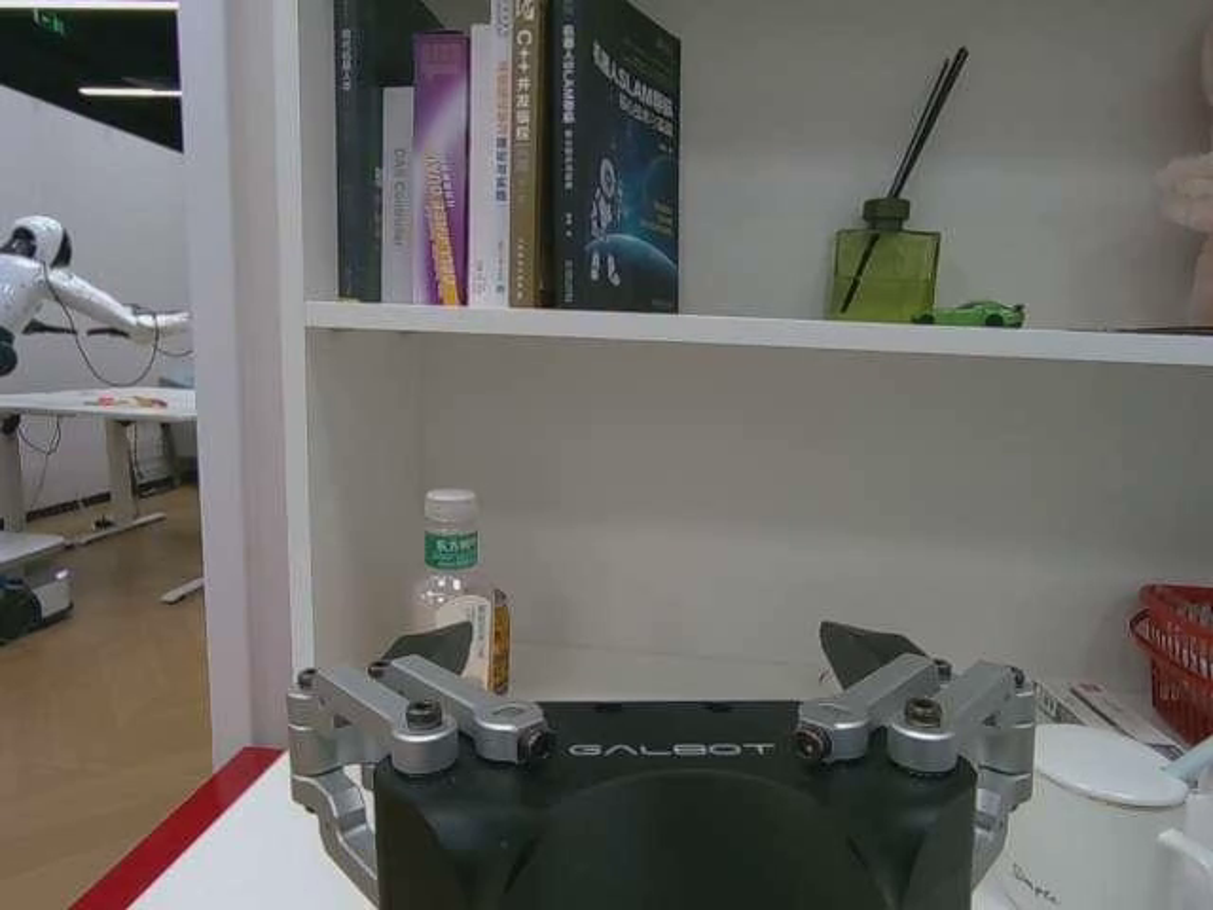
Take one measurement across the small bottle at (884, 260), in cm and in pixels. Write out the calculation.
Physical span ≈ 8.9 cm
Opposite edges: (836, 255), (938, 266)
Span in pixels = √((938 - 836)² + (266 - 255)²) = 103 px
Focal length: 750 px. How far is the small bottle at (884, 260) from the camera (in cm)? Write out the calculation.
Depth = focal length × physical span / span in pixels = 750 × 8.9 / 103 = 64.8 cm
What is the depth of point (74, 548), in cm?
346.5
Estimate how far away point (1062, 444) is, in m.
0.71
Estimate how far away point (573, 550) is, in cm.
78.5
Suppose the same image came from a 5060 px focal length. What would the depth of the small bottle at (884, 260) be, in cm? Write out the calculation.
Depth = focal length × physical span / span in pixels = 5060 × 8.9 / 103 = 437.2 cm
